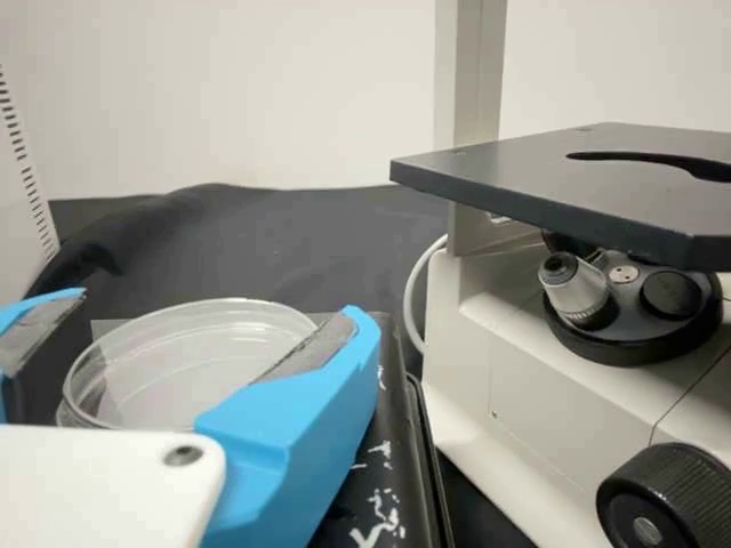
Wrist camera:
Between the spot at pixel <422, 164> and the spot at pixel <197, 122>, the greater distance from the camera belongs to the spot at pixel <197, 122>.
From the lens, the spot at pixel <377, 217> is about 805 mm away.
Between the spot at pixel <197, 122> and the spot at pixel <422, 164>, the distance is 876 mm.
The camera sees the spot at pixel <543, 145> at a depth of 282 mm.
